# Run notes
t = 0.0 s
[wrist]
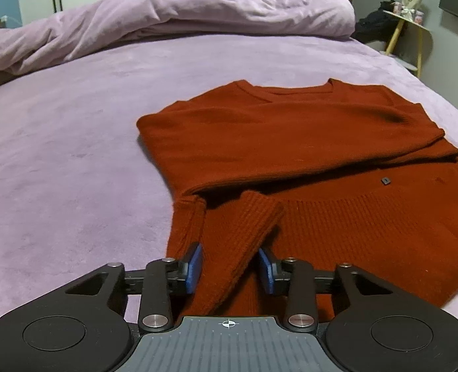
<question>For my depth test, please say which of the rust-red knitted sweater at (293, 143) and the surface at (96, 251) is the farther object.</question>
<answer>the rust-red knitted sweater at (293, 143)</answer>
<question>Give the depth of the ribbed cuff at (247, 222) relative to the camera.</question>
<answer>15.7 cm</answer>
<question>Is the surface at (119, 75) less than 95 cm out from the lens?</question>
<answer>yes</answer>
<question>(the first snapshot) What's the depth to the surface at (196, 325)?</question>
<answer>5.9 cm</answer>
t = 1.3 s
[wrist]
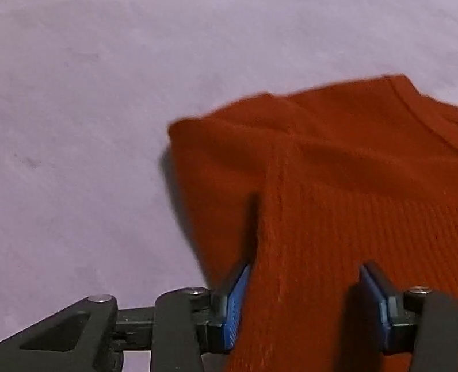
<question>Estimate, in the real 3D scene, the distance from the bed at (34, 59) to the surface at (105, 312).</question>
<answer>25.5 cm</answer>
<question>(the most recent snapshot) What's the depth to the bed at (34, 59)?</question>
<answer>28.5 cm</answer>
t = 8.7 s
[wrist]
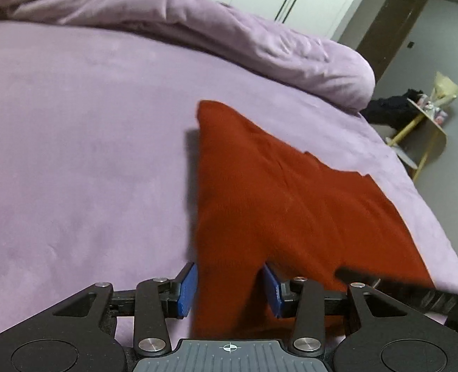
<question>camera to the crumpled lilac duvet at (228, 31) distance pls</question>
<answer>65.4 cm</answer>
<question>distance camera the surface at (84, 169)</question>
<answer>22.9 cm</answer>
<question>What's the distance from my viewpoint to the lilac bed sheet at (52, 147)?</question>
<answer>22.9 cm</answer>
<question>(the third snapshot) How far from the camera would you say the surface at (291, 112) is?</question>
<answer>56.7 cm</answer>
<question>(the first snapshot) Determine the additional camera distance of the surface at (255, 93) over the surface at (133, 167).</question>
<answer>9.3 cm</answer>
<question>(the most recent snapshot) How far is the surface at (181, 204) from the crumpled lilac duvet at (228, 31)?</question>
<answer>61.4 cm</answer>
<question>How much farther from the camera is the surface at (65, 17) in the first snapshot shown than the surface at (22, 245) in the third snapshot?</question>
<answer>42.1 cm</answer>
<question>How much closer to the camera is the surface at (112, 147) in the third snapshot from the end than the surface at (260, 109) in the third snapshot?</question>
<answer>22.6 cm</answer>
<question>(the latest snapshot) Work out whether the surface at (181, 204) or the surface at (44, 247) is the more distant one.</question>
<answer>the surface at (181, 204)</answer>
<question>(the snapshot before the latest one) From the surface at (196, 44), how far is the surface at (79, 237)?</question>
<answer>18.7 cm</answer>
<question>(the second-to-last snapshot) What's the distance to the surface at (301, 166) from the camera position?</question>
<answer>20.1 cm</answer>
